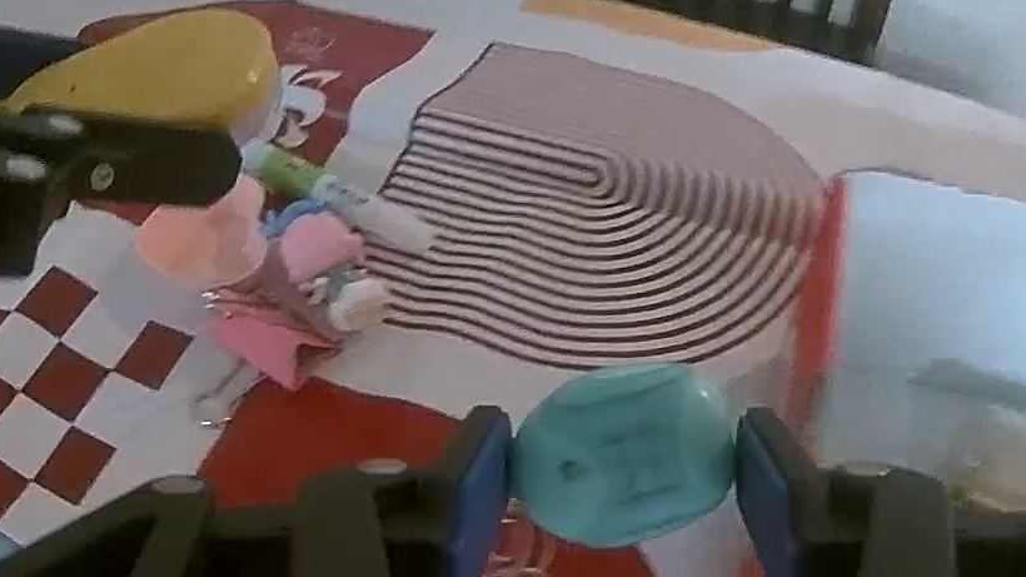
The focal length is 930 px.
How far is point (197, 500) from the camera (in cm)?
8.5
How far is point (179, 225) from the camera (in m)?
0.403
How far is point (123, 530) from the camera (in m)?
0.078
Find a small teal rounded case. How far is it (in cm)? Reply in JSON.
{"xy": [622, 454], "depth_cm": 13.3}
